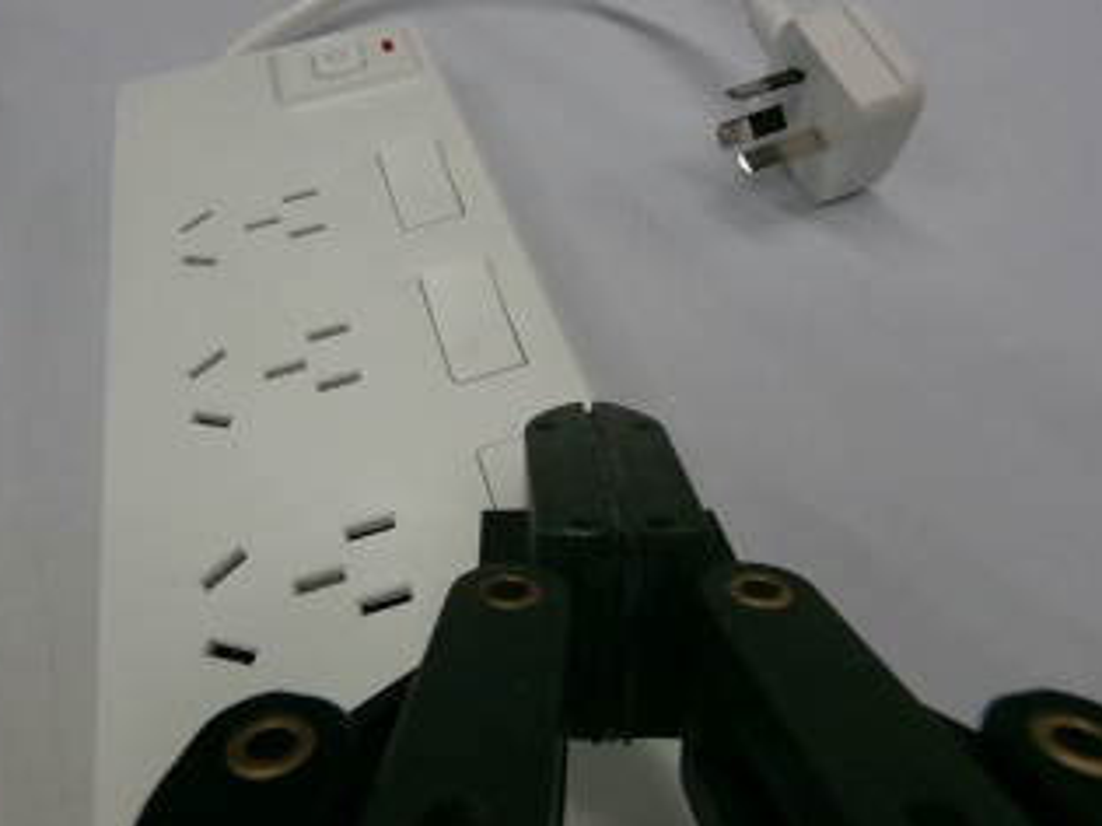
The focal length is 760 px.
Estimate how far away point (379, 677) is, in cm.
10.2
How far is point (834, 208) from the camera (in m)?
0.190
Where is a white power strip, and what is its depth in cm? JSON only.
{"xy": [306, 404], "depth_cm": 13.4}
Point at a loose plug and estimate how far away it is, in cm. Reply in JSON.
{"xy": [827, 117], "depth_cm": 17.2}
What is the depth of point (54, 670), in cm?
13.4
